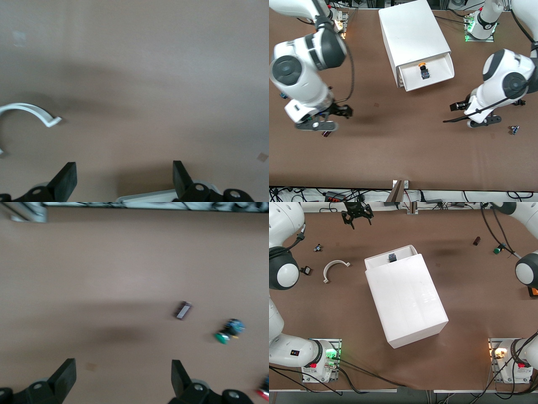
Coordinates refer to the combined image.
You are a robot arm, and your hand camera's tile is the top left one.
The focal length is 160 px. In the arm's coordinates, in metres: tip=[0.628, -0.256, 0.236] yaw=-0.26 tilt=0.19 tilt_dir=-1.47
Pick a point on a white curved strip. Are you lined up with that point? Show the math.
White curved strip: at (29, 111)
Spot straight below the gripper: (124, 102)
Offset right in the picture ≈ -0.215 m
Offset up in the picture ≈ -0.005 m
Picture right, in the arm's axes = (cos(yaw), sin(yaw)) = (cos(-0.26), sin(-0.26)) = (0.966, -0.257)
Picture up, in the arm's axes = (-sin(yaw), cos(yaw)) = (0.257, 0.966)
Move = offset right × picture right + offset up × picture up = -0.215 × (0.966, -0.257) + (-0.005) × (0.257, 0.966) = (-0.209, 0.050) m
Goal = tip + move = (0.628, -0.256) + (-0.209, 0.050) = (0.419, -0.206) m
Distance to move = √((-0.209)² + 0.050²) = 0.215 m
Lined up (within 0.02 m)? 0.215 ≥ 0.02, so no
